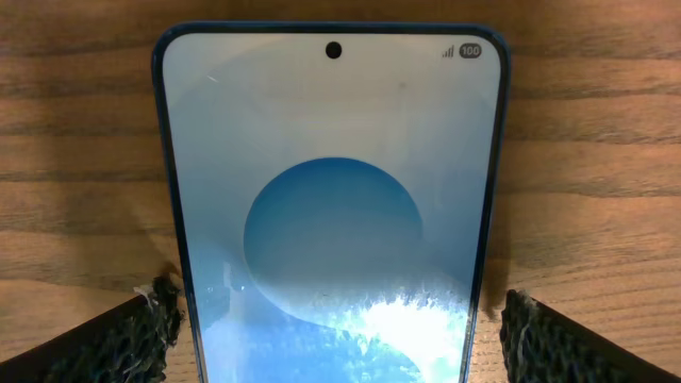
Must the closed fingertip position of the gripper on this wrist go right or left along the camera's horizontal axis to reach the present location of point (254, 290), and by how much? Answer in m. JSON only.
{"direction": "left", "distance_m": 0.021}

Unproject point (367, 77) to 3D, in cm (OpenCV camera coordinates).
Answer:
(0.5, -2.4, 7.1)

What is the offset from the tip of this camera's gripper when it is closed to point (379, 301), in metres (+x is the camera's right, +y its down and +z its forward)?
(0.010, -0.006, -0.007)

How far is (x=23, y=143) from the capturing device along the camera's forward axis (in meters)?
0.08

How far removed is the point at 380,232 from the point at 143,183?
0.06 m

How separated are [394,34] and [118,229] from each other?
0.268 feet

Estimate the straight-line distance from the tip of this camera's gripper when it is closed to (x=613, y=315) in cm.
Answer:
8.4

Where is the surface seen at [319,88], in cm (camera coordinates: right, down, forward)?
(-0.5, -2.1, 7.2)

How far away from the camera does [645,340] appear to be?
0.11m

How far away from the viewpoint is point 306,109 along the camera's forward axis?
0.07 meters

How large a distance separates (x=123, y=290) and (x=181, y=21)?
71 mm

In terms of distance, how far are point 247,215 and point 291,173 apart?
0.01 meters

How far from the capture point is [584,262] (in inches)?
3.87

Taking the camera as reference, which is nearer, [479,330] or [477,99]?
[477,99]

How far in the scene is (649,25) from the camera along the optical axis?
0.08 m

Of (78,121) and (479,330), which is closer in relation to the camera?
(78,121)

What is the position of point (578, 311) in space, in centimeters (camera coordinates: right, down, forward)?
(7.1, 3.6, 10.3)

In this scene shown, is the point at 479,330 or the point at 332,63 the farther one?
the point at 479,330

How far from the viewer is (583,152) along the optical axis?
88mm

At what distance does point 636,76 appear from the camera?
83 mm

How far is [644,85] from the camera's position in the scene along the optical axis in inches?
3.30

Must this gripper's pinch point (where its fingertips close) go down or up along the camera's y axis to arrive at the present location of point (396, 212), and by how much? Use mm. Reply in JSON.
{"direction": "up", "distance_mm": 29}

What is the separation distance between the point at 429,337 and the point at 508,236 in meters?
0.04

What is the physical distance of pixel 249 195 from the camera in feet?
0.26
